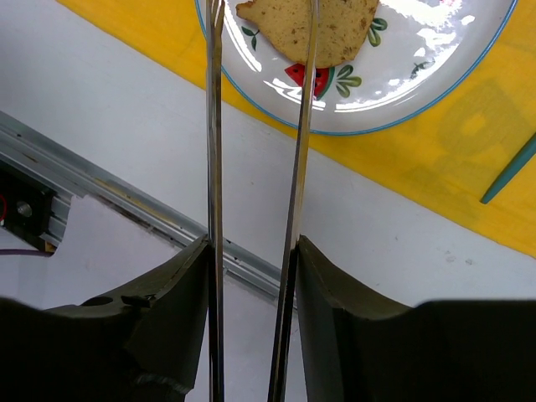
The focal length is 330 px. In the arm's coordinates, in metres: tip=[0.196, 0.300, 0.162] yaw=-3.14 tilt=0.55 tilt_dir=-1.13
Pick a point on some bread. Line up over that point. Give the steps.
Bread: at (283, 20)
Going straight down, the gripper lands at: (303, 163)
Offset right in the image ≈ -0.014 m
Offset up in the image ≈ 0.103 m
Image right, in the arm's axes = (cos(yaw), sin(yaw)) = (cos(-3.14), sin(-3.14)) = (-1.000, -0.002)
Image up, in the arm's axes = (-sin(yaw), cos(yaw)) = (0.002, -1.000)
Move = offset right × image right + offset up × image up = -0.014 × (-1.000, -0.002) + 0.103 × (0.002, -1.000) = (0.014, -0.103) m
Goal = tip + move = (0.196, 0.300) + (0.014, -0.103) = (0.210, 0.197) m
Length of the move = √(0.014² + (-0.103)²) = 0.104 m
Lined up to begin with (within 0.02 m)? 0.104 ≥ 0.02, so no
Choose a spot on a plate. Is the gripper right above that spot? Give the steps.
Plate: at (423, 45)
Going straight down, the gripper lands at: (303, 163)
Offset right in the image ≈ 0.078 m
Offset up in the image ≈ 0.089 m
Image right, in the arm's axes = (cos(yaw), sin(yaw)) = (cos(-3.14), sin(-3.14)) = (-1.000, -0.002)
Image up, in the arm's axes = (-sin(yaw), cos(yaw)) = (0.002, -1.000)
Move = offset right × image right + offset up × image up = 0.078 × (-1.000, -0.002) + 0.089 × (0.002, -1.000) = (-0.078, -0.089) m
Goal = tip + move = (0.196, 0.300) + (-0.078, -0.089) = (0.118, 0.211) m
Length of the move = √((-0.078)² + (-0.089)²) = 0.118 m
Lined up (within 0.02 m)? 0.118 ≥ 0.02, so no
